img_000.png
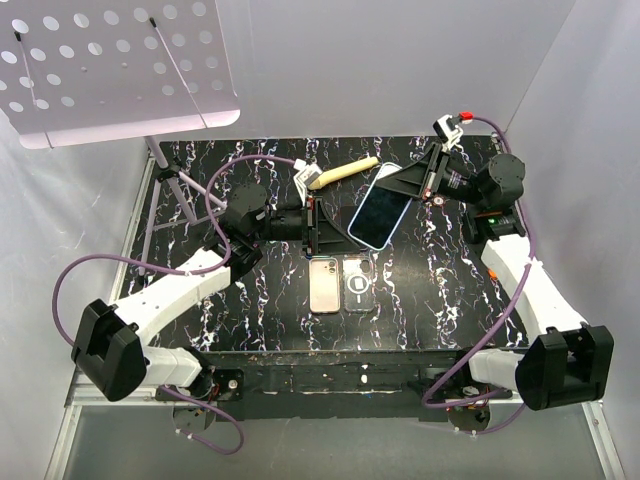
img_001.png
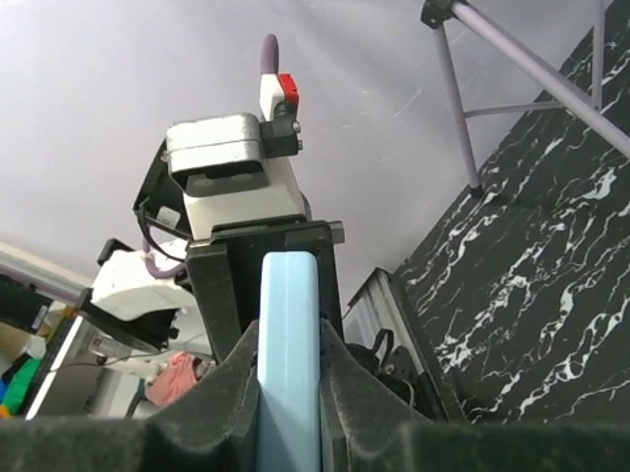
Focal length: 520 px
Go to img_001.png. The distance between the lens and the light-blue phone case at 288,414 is 3.4 inches.
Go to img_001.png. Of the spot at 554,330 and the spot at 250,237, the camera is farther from the spot at 554,330.
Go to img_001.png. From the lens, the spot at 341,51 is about 30.3 inches away.
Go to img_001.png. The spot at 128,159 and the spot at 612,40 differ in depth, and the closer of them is the spot at 612,40.
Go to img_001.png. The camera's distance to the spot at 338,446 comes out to 2.5 inches.
